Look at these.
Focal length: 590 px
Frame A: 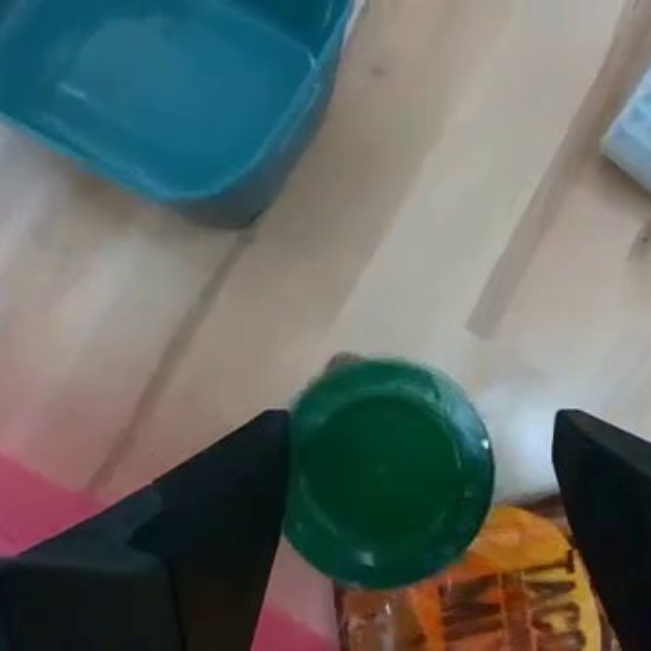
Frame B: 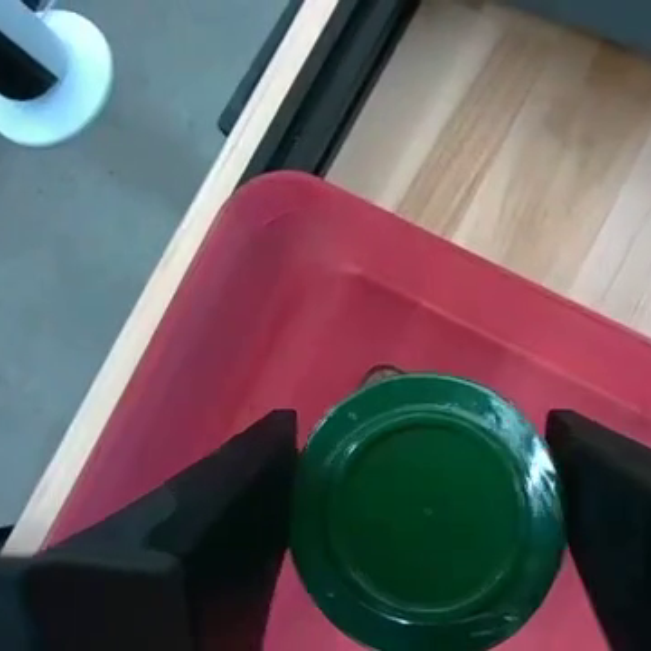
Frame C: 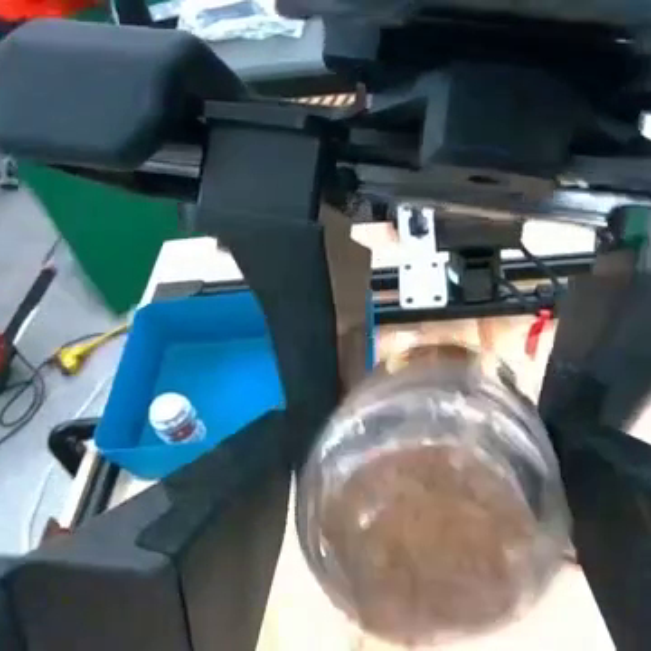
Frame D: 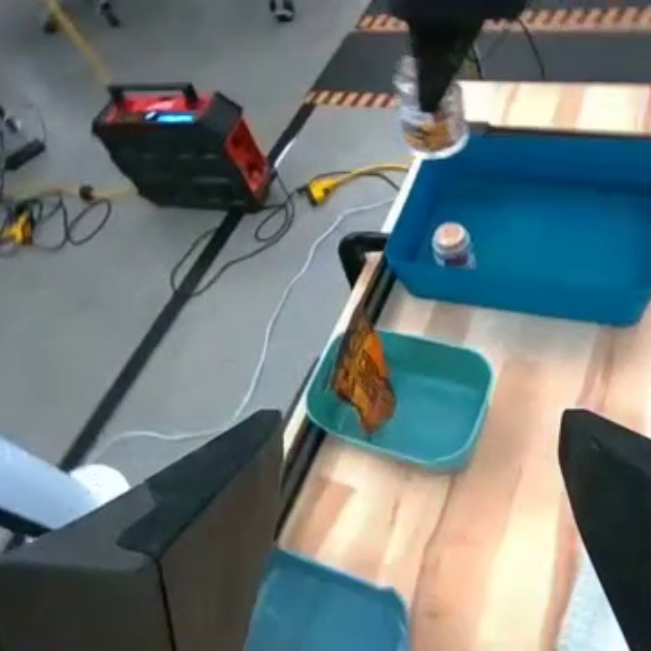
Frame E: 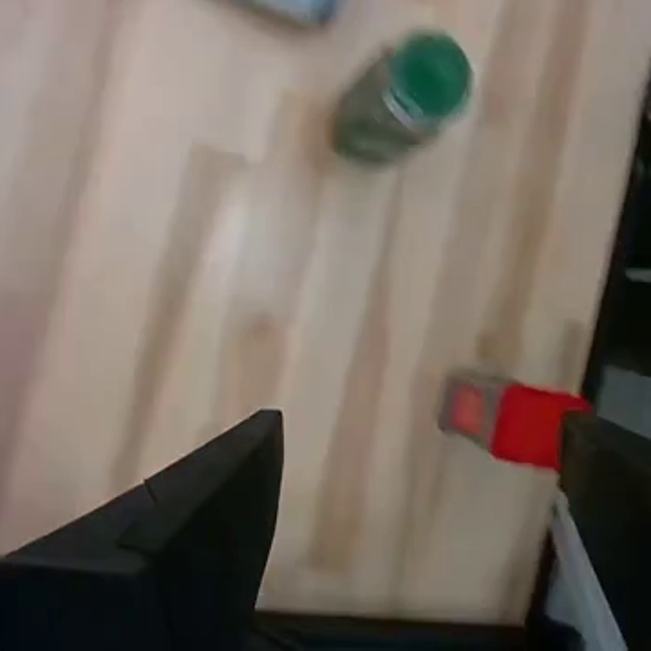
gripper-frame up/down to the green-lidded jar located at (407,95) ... 6.6 cm up
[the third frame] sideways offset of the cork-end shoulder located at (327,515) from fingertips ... 1.6 cm to the left
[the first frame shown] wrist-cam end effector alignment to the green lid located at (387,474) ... 0.7 cm to the left; 0.8 cm down
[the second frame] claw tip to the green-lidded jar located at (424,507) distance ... 2.1 cm
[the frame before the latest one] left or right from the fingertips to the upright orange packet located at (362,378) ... Left
